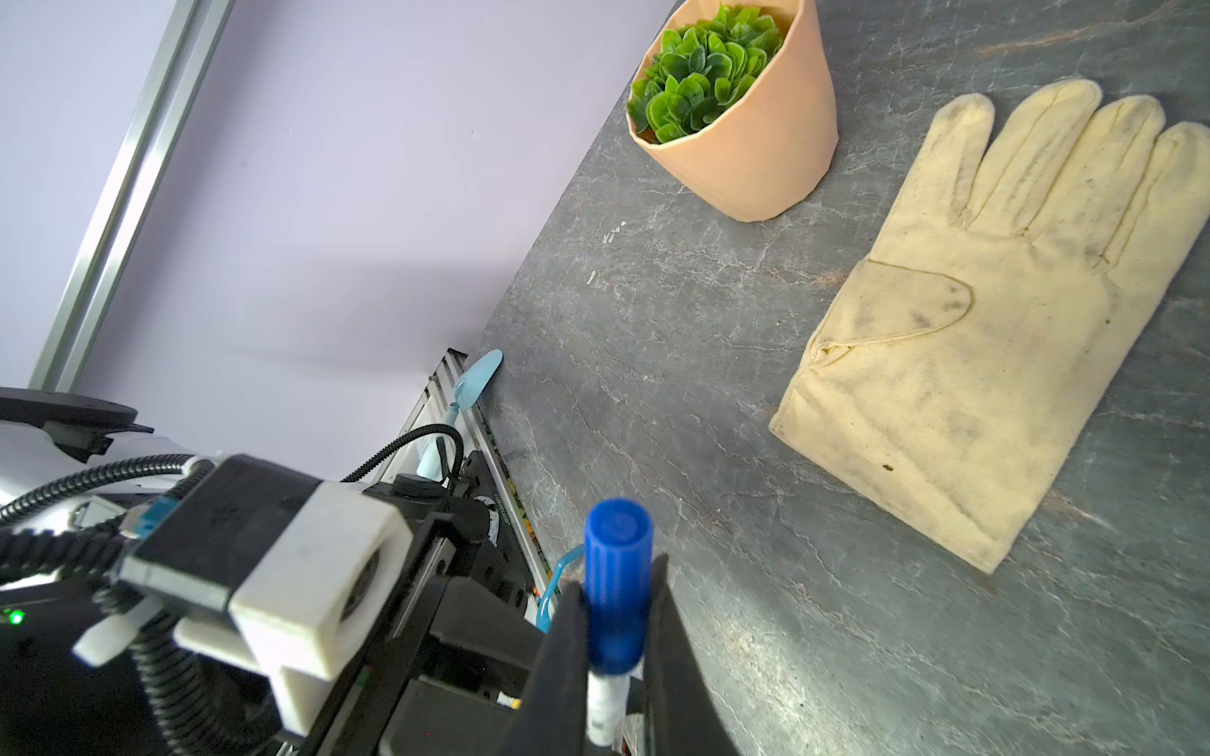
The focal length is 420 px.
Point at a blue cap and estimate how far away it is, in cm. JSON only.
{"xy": [619, 528], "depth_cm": 8.0}
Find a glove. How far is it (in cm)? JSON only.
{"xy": [972, 339], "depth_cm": 24.0}
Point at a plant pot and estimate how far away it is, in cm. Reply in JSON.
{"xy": [754, 161], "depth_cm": 29.2}
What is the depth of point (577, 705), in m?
0.06
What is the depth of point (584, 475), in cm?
41.7
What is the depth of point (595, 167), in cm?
57.2
